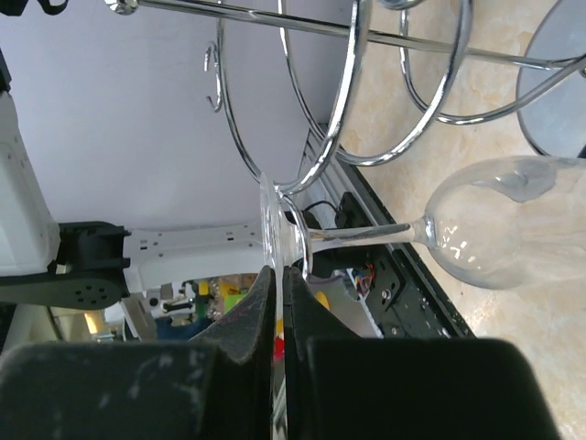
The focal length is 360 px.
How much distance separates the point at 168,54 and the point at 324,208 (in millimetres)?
382

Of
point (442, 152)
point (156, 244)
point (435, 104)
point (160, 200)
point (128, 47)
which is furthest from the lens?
point (160, 200)

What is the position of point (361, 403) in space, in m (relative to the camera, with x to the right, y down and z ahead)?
(0.006, 0.015, 0.030)

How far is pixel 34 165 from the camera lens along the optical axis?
633 millimetres

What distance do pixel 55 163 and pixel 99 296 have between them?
1.211 feet

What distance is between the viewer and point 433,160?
41.1cm

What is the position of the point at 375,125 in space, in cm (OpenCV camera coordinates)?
(12.1, -14.2, 52.1)

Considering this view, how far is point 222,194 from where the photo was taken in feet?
2.63

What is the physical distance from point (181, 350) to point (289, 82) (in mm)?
692

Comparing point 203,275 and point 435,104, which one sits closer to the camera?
point 435,104

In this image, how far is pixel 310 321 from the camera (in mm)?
88

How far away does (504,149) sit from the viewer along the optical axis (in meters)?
0.32

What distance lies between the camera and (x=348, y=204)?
59.1cm

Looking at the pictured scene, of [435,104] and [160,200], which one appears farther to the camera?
[160,200]

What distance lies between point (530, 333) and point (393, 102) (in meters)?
0.32

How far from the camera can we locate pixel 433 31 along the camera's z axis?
0.40 m

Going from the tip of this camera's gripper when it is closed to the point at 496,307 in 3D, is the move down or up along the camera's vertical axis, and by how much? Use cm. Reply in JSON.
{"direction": "down", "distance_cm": 6.0}

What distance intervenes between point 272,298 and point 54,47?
608 mm

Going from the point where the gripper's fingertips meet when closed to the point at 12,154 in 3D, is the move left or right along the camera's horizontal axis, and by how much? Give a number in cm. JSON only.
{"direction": "left", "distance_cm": 23.9}

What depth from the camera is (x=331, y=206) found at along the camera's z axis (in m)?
0.66

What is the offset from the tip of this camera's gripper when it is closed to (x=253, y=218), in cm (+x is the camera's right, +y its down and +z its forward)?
(-9.3, -3.1, 72.9)

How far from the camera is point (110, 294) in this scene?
410 mm

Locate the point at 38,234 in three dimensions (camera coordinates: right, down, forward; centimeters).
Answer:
(-25.5, 1.1, 35.7)

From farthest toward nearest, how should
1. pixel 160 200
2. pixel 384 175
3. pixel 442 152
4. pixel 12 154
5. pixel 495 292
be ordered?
pixel 160 200, pixel 384 175, pixel 442 152, pixel 495 292, pixel 12 154

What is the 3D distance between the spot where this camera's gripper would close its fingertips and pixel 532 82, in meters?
0.26

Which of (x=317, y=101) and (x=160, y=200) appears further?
(x=160, y=200)

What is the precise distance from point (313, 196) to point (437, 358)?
72.4cm
